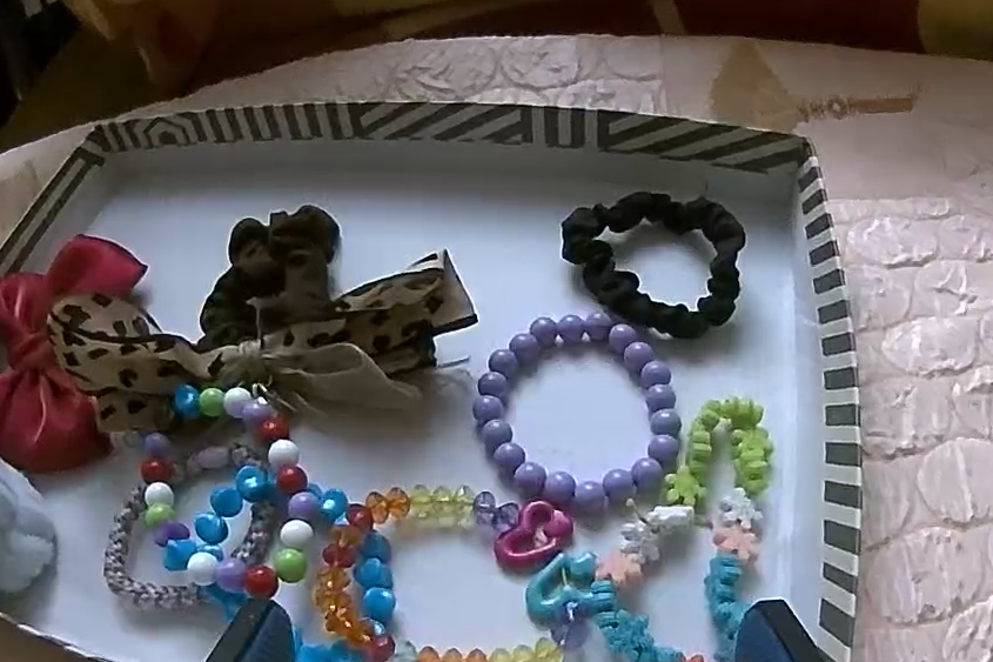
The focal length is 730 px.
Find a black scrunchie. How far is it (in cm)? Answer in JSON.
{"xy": [617, 292], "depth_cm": 23.6}
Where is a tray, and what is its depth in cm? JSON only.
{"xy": [474, 180], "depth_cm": 27.9}
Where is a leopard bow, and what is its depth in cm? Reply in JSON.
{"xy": [350, 355], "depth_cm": 20.7}
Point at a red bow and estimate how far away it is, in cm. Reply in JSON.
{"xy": [29, 413], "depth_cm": 22.8}
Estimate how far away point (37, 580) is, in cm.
20.9
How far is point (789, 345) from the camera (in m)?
0.230
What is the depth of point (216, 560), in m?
0.189
